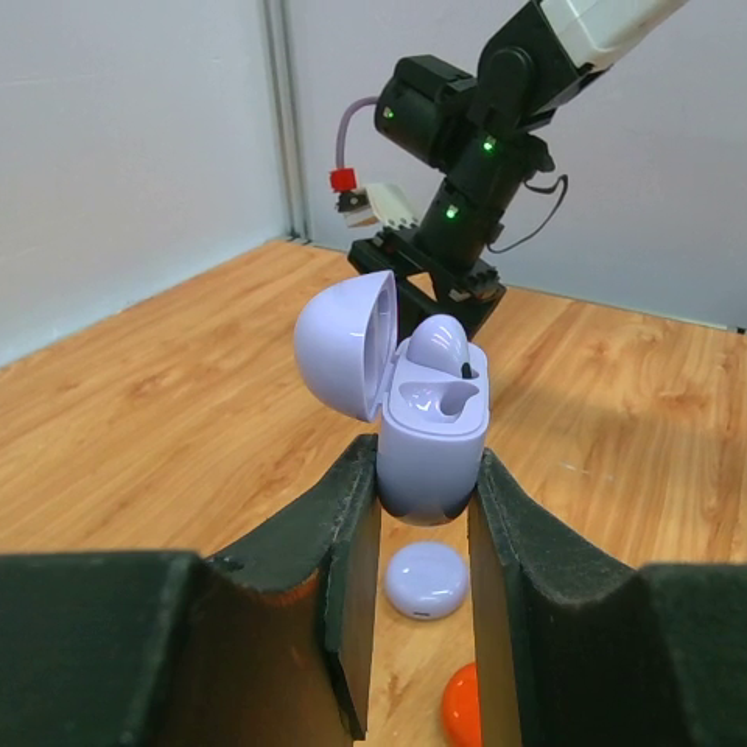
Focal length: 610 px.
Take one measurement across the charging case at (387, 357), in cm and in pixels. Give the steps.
True size ~ 4.7 cm
Edges: (341, 283), (472, 490)
Size in the image = sqrt((472 - 341)**2 + (490 - 283)**2) = 245 px
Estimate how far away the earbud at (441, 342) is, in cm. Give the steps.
True size ~ 1.3 cm
Edges: (412, 333), (469, 352)
Size in the image = sqrt((469 - 412)**2 + (352 - 333)**2) = 60 px
Depth = focal length * true size / size in the image = 610 * 1.3 / 60 = 13.2 cm
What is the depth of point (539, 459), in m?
0.467
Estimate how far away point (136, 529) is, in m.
0.406
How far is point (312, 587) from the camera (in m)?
0.063
